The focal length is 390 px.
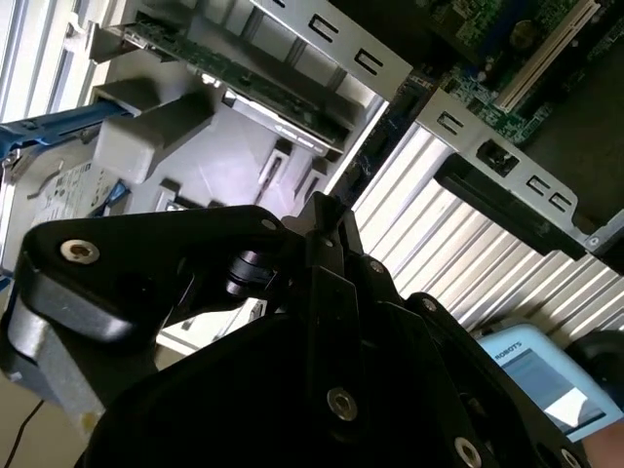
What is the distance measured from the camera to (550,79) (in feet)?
0.972

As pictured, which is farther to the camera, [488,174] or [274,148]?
[274,148]

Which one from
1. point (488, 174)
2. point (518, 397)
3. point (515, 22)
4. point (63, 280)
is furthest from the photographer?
point (515, 22)

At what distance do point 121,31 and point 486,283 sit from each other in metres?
0.386

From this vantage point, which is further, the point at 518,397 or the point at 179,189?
the point at 179,189

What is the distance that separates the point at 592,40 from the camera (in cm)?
28.3

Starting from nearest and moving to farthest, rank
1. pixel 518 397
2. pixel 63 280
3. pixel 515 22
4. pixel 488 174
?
pixel 63 280
pixel 518 397
pixel 488 174
pixel 515 22

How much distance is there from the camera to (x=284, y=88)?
30.9cm

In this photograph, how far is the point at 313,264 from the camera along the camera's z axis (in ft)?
0.337

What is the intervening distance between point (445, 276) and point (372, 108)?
0.622 ft

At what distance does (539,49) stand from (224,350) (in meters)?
0.325

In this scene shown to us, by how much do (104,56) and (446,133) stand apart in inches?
7.44

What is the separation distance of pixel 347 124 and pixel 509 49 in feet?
0.442

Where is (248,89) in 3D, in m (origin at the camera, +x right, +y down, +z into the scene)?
(-0.042, -0.096, 0.255)

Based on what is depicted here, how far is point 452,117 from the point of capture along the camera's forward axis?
0.164 m

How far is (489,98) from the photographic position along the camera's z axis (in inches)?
12.09

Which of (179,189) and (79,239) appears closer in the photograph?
(79,239)

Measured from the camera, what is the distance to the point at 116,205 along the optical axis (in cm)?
33.7

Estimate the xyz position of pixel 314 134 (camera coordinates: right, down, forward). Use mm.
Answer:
(2, -67, 261)

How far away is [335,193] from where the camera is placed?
157 millimetres

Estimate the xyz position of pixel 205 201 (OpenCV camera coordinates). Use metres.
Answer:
(-0.099, -0.030, 0.361)

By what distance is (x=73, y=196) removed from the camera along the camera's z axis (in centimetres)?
27.6

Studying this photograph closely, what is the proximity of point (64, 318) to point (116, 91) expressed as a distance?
279 millimetres
